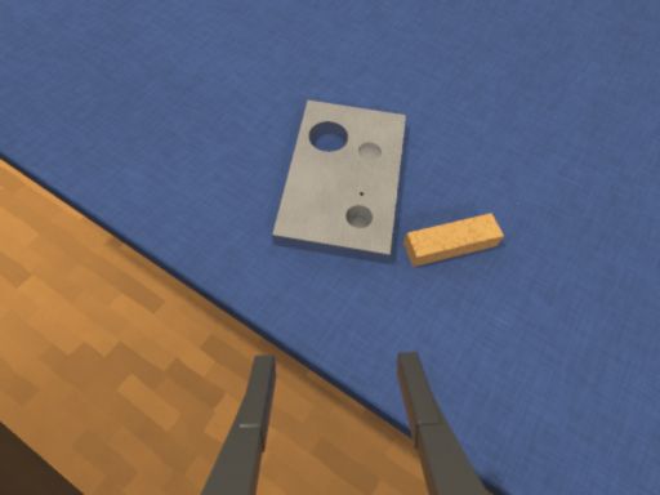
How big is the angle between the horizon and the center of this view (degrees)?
About 61°.

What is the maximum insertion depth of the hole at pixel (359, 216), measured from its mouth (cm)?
About 1.8 centimeters.

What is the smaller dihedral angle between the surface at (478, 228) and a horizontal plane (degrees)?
About 0°.

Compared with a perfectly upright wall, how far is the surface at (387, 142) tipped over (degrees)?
About 89°.

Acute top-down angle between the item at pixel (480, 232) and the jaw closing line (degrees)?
About 15°.

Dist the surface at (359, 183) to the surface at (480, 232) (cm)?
About 12.6 centimeters.

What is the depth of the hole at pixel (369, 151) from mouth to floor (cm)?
About 0.6 centimeters.

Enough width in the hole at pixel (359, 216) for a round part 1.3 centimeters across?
Yes.

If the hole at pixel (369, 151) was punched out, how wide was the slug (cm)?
About 2.4 centimeters.

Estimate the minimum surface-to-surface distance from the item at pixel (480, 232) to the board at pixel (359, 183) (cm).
About 1.3 centimeters.

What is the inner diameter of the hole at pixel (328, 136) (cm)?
About 4.2 centimeters.

